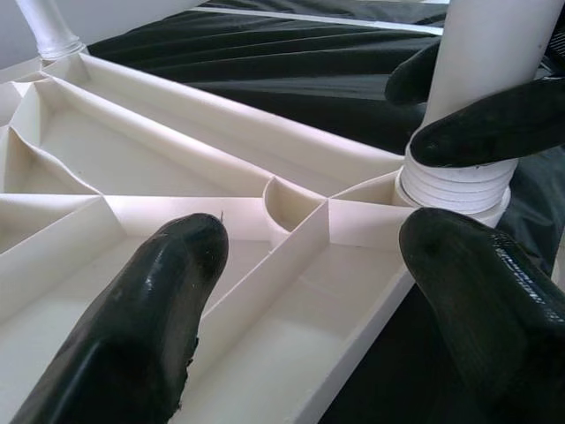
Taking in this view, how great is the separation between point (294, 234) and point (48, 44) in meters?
0.447

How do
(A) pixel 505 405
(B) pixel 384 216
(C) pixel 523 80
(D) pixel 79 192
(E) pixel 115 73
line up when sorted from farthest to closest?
(E) pixel 115 73, (D) pixel 79 192, (B) pixel 384 216, (C) pixel 523 80, (A) pixel 505 405

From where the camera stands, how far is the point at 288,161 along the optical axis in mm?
286

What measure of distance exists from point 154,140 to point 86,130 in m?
0.089

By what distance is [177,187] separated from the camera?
0.873 ft

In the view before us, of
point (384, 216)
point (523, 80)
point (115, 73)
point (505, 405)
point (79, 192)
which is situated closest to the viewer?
point (505, 405)

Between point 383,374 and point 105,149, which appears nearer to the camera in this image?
point 383,374

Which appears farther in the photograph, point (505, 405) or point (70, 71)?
point (70, 71)

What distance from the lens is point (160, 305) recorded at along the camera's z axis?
0.206ft

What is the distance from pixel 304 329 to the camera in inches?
6.63

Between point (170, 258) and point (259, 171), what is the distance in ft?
0.553

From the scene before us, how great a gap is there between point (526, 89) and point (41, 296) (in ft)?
0.856

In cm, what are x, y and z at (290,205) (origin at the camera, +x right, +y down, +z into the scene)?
(0.2, -0.4, 22.1)

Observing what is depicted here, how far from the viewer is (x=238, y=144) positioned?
312 millimetres

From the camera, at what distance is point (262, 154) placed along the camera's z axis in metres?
0.297

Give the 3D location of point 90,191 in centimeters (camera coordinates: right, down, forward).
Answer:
(-13.4, -1.5, 24.6)

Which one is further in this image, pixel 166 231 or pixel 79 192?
pixel 79 192

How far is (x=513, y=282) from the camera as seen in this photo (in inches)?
2.46

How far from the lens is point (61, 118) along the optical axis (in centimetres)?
37.2

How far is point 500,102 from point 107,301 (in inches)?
5.83

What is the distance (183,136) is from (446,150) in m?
0.200

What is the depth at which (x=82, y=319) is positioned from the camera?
2.40 inches

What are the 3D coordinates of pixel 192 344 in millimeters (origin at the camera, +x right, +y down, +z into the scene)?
(-21, 29, 80)
